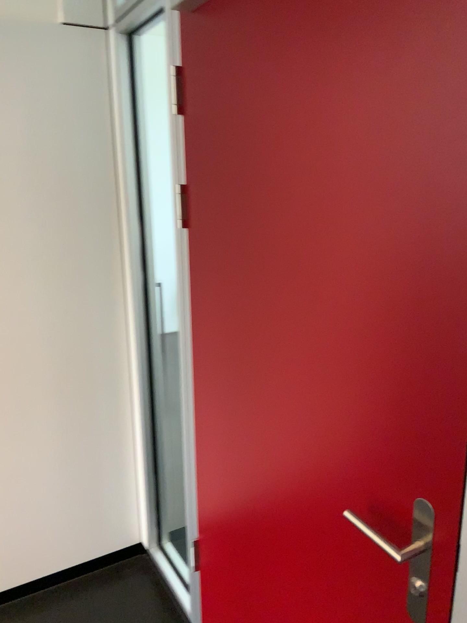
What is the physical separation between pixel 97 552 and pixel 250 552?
3.54 ft

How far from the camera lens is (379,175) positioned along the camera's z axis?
2.69 feet

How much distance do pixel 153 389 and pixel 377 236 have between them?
146 centimetres

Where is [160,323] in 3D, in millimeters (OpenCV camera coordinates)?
(-283, 75, 2043)

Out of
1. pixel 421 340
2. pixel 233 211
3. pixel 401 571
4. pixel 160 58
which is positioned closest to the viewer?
pixel 421 340

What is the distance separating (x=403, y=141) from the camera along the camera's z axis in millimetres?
771

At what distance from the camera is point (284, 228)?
105 cm

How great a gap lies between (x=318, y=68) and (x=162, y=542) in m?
2.00

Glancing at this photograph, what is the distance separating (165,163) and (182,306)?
51 centimetres

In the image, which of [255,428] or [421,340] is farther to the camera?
[255,428]

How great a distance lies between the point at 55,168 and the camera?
1.83 m

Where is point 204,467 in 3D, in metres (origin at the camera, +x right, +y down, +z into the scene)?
(-0.09, 0.51, 1.62)

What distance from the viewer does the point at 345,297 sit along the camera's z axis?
3.00ft

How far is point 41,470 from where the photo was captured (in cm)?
202

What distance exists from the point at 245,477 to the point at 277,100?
37.1 inches

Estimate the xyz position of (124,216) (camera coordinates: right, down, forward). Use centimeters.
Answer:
(-41, -34, 198)

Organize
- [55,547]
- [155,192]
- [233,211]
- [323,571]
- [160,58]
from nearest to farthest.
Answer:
[323,571] → [233,211] → [160,58] → [155,192] → [55,547]

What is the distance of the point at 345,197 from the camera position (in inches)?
35.0

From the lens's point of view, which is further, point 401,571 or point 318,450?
point 318,450

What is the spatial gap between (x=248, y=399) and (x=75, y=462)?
110 centimetres

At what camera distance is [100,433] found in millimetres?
2117

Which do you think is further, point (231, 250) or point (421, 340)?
point (231, 250)

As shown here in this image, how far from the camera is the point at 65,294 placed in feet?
6.35
